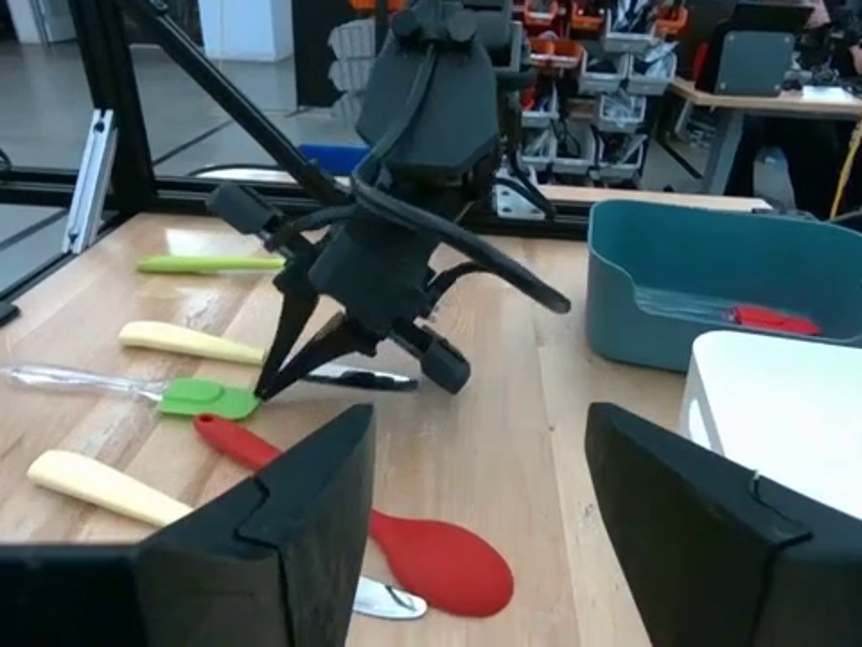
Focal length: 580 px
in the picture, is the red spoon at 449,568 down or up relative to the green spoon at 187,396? down
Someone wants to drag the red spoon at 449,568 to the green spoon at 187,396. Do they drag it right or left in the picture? left
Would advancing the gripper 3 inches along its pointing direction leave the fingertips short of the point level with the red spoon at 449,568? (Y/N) Y
